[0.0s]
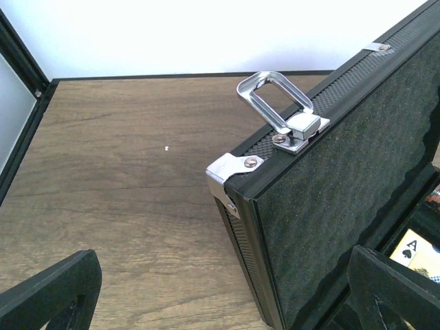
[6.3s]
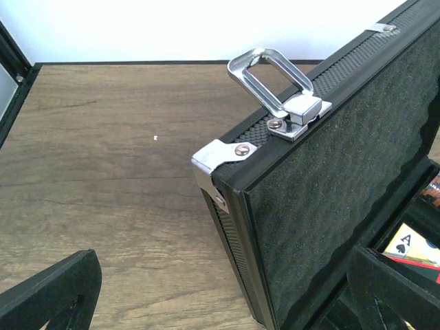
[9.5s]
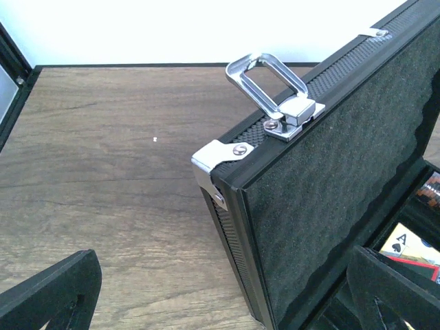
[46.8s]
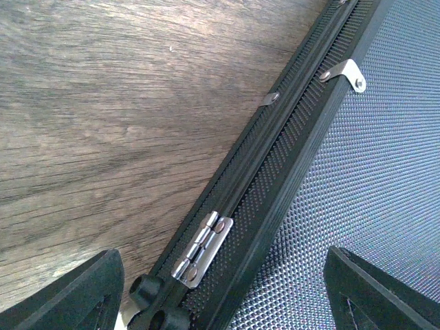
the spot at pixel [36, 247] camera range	11.2 centimeters
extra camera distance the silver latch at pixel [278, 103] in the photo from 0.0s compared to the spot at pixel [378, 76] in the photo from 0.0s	30.2 centimeters
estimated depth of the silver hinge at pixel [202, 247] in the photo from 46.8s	10.8 centimeters
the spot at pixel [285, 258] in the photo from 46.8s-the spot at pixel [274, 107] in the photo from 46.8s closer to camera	The spot at pixel [285, 258] in the photo from 46.8s
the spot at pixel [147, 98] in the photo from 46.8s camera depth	13.9 centimeters
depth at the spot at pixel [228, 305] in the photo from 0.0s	28.7 centimeters
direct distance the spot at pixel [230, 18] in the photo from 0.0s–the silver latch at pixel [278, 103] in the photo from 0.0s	16.2 centimeters
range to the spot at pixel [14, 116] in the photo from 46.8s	11.0 centimeters
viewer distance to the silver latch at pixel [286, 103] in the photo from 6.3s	10.5 centimeters
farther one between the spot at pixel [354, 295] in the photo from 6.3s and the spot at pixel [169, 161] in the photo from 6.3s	The spot at pixel [169, 161] in the photo from 6.3s
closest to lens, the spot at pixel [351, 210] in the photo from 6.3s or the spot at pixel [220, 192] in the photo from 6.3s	The spot at pixel [220, 192] in the photo from 6.3s
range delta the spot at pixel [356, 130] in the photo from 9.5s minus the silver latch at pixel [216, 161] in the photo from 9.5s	8.0 centimeters
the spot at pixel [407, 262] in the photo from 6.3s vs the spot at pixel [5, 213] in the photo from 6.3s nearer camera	The spot at pixel [407, 262] in the photo from 6.3s
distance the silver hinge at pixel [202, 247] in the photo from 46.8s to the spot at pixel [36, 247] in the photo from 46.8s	7.0 centimeters
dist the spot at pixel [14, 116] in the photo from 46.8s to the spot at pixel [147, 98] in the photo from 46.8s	5.8 centimeters
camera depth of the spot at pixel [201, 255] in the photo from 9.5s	30.6 centimeters
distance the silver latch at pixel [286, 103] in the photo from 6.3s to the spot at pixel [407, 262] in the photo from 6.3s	26.1 centimeters
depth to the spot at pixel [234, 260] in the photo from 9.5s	16.3 centimeters
